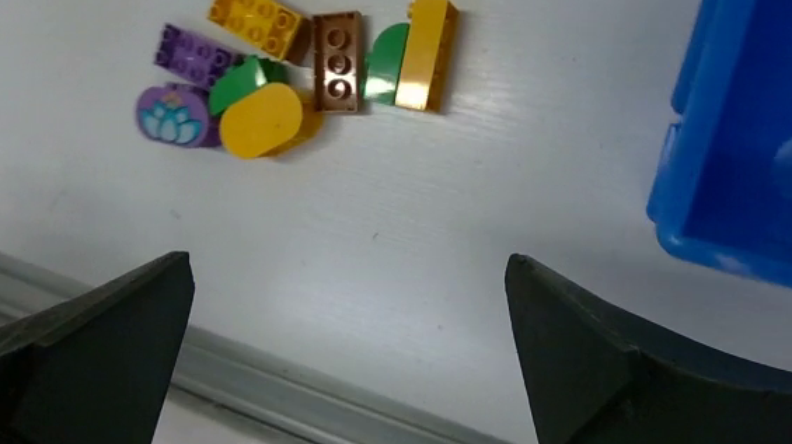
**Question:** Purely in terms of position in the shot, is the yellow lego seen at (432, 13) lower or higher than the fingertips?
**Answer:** higher

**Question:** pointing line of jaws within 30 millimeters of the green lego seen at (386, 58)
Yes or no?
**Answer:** no

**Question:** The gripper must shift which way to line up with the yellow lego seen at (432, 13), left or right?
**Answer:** right

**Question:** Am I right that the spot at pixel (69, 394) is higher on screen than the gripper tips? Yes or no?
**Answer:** no

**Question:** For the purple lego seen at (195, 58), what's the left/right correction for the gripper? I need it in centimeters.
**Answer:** left: 11.6 centimeters

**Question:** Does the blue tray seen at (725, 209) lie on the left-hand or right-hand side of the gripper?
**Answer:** right

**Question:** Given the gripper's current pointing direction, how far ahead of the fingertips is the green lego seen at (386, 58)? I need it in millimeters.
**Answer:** 193 millimeters

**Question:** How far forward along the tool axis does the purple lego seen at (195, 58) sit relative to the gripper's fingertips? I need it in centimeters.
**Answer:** 23.8 centimeters

